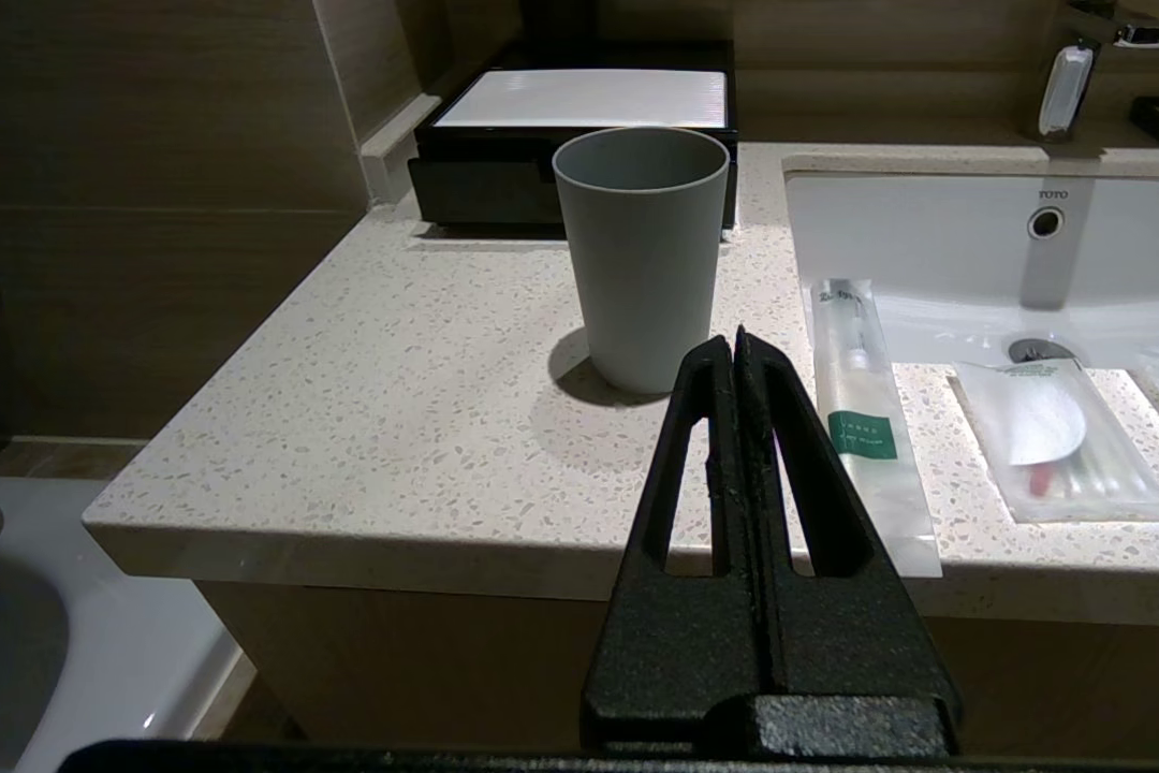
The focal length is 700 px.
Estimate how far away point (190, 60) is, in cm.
47.5
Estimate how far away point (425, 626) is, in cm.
33.2
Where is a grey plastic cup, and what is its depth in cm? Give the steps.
Pixel: (644, 173)
Edges: (641, 128), (641, 393)
Apparent span = 393 - 128 = 265 px
Physical span ≈ 12.7 cm
Distance from the camera = focal length · physical span / apparent span = 700 · 12.7 / 265 = 33.5 cm
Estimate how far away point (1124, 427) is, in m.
0.326
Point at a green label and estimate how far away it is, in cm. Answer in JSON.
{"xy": [859, 431], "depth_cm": 31.4}
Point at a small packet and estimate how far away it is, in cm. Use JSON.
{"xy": [1073, 476], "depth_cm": 30.0}
